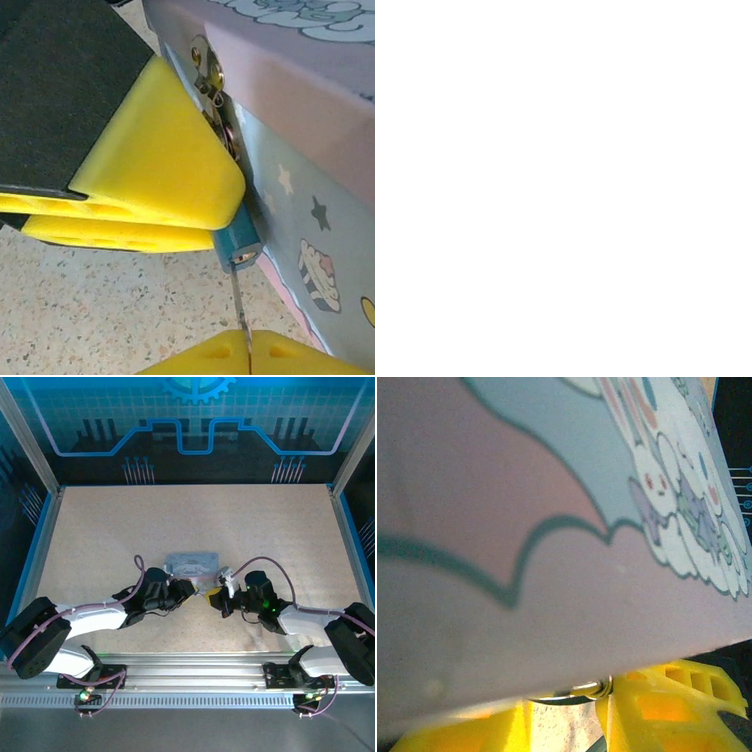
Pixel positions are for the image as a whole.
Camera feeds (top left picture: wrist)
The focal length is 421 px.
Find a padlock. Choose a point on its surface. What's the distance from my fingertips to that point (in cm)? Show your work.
Where the fingertips would meet: at (250, 352), depth ≈ 9.3 cm
Padlock: at (239, 241), depth ≈ 10.4 cm
Forward = object depth - fingertip depth = 10.4 - 9.3 = 1.1 cm
Right of the fingertips ≈ -0.3 cm
Down from the fingertips ≈ -2.4 cm
Total distance = √(forward² + right² + down²) = √(1.1² + (-0.3)² + (-2.4)²) = 2.7 cm
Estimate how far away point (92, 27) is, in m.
0.092
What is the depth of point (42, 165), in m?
0.083
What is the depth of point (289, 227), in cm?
9.4
